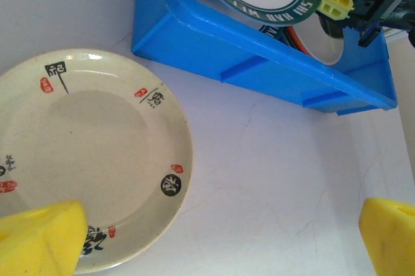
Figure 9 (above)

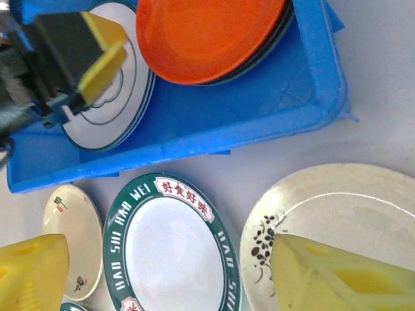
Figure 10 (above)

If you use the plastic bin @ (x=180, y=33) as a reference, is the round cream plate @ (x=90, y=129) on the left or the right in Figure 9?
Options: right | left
left
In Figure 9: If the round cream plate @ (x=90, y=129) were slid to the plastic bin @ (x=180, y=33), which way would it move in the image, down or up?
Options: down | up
up
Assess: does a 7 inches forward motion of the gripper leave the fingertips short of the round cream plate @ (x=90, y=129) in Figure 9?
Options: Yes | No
No
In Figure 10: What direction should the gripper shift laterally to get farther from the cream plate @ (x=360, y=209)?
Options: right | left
left
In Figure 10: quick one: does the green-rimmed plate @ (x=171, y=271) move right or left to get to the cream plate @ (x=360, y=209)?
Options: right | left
right
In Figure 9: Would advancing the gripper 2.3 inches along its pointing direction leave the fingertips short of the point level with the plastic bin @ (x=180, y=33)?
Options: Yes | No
Yes
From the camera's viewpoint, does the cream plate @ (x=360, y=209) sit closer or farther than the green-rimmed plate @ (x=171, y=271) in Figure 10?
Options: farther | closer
closer
